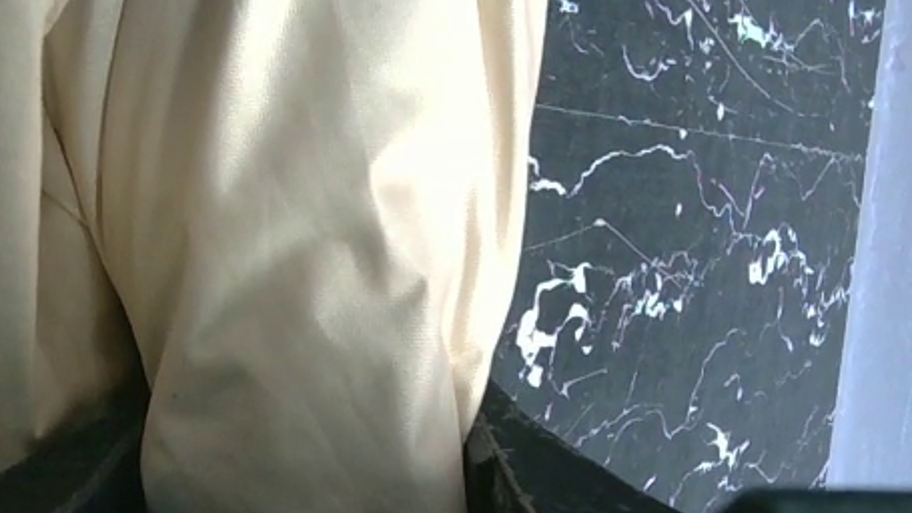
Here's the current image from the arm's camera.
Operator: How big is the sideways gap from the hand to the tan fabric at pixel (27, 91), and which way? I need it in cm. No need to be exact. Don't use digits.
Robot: three centimetres to the left
